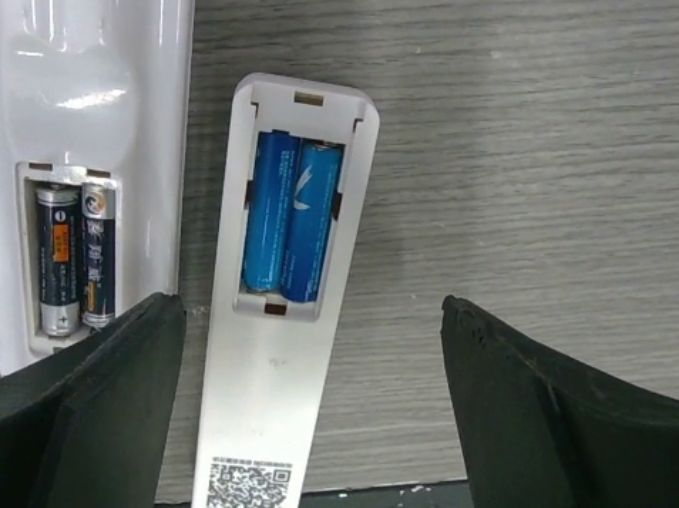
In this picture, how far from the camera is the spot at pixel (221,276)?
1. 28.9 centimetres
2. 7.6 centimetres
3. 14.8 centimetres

3.

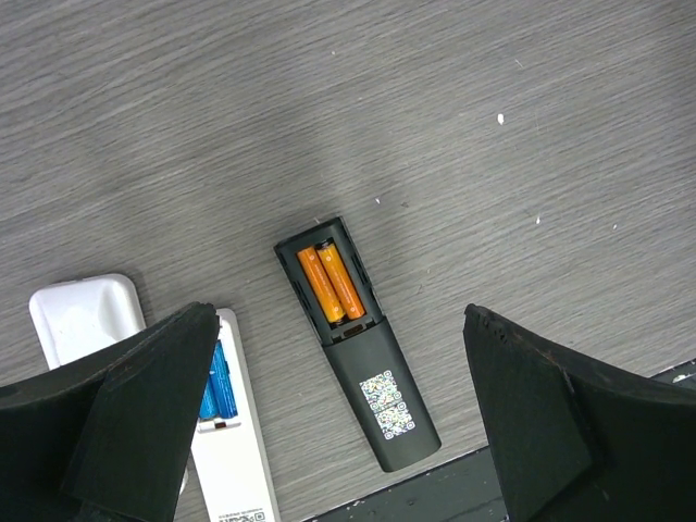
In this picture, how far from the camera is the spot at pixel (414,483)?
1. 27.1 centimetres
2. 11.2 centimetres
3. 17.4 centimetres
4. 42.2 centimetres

1.

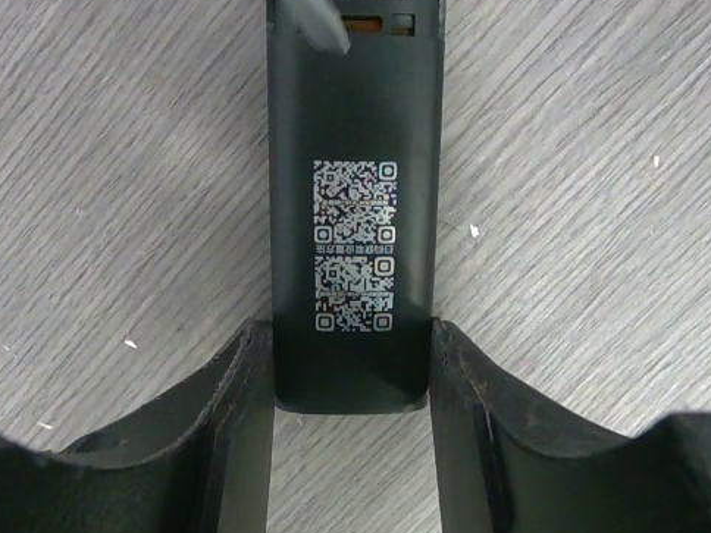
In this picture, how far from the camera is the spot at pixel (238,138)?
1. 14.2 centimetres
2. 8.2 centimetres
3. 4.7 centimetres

1.

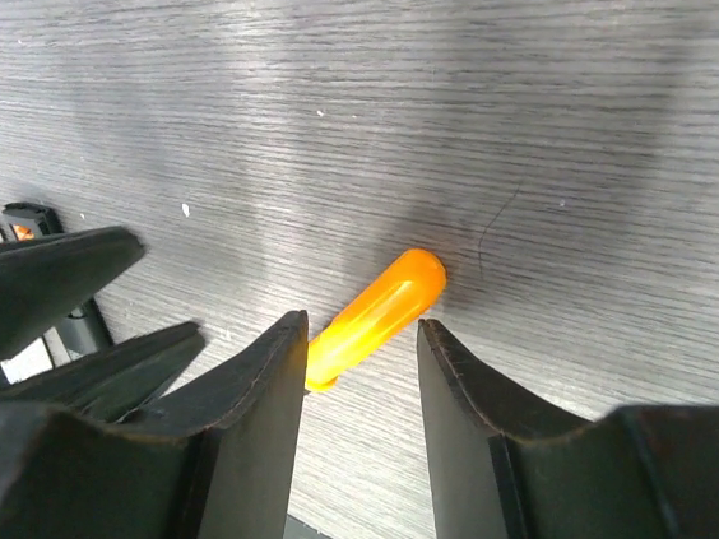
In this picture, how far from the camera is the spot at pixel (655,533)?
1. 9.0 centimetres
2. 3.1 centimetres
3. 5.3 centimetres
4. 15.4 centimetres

2.

